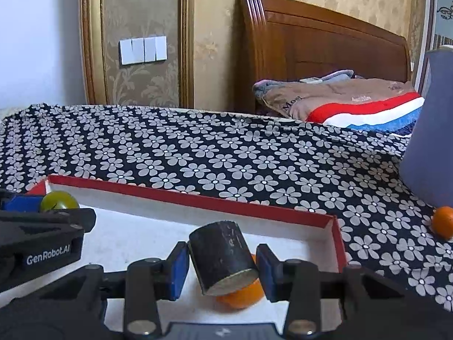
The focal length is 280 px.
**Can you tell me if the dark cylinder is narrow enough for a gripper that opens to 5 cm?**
Yes.

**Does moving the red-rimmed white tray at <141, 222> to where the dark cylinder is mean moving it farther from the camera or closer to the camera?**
Closer.

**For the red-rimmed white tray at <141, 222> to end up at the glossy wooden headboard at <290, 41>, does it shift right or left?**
Right.

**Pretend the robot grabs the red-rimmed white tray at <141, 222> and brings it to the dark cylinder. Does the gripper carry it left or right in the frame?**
Right.

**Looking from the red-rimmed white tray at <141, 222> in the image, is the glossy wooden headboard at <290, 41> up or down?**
Up.

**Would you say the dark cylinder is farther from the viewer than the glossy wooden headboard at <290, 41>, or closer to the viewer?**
Closer.

